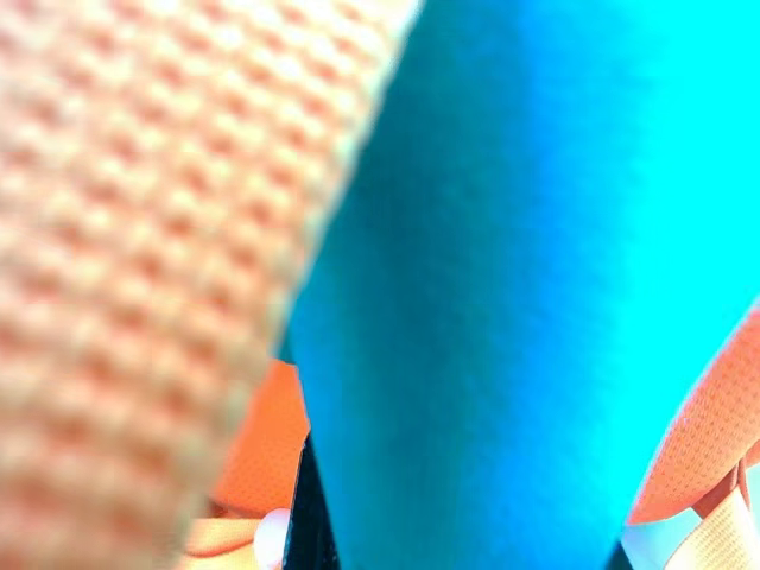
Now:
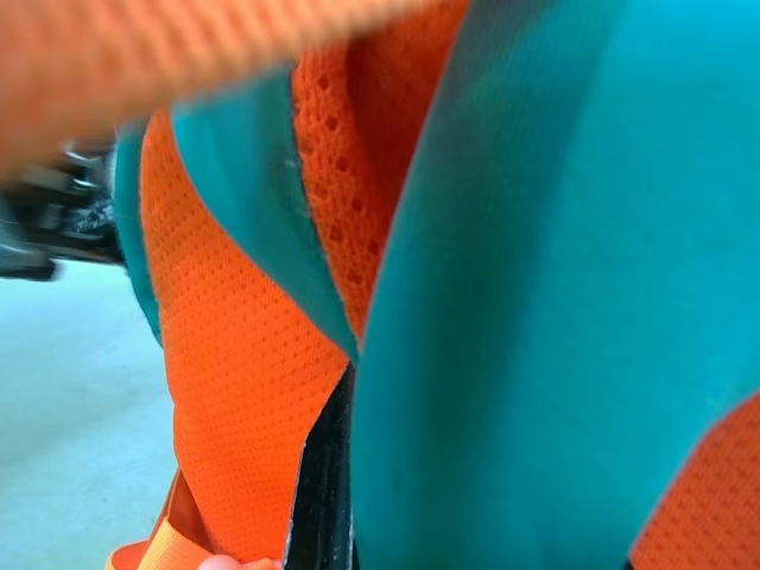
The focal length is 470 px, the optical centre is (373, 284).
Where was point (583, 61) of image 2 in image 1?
out of view
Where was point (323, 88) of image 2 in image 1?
out of view
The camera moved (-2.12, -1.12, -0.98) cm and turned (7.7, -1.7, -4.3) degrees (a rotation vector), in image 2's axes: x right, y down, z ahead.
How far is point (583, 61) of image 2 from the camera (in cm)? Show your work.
Same point in image 1: out of view, so can't triangulate
Depth ≈ 5.8 cm
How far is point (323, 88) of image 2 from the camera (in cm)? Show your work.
Same point in image 1: out of view, so can't triangulate
Depth ≈ 7.2 cm
